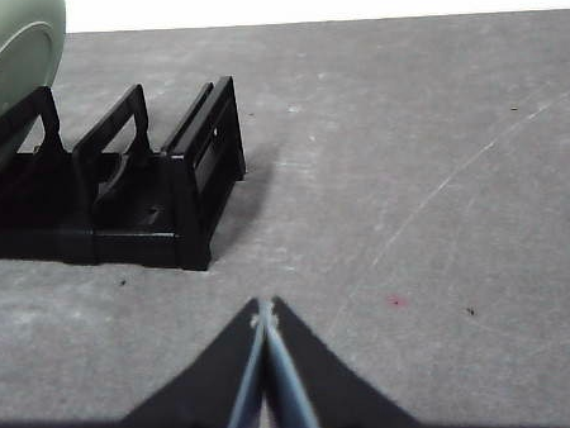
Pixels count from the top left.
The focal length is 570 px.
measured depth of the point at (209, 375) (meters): 0.091
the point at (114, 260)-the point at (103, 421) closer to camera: point at (103, 421)
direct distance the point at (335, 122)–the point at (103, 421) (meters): 0.321
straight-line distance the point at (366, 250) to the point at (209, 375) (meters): 0.262
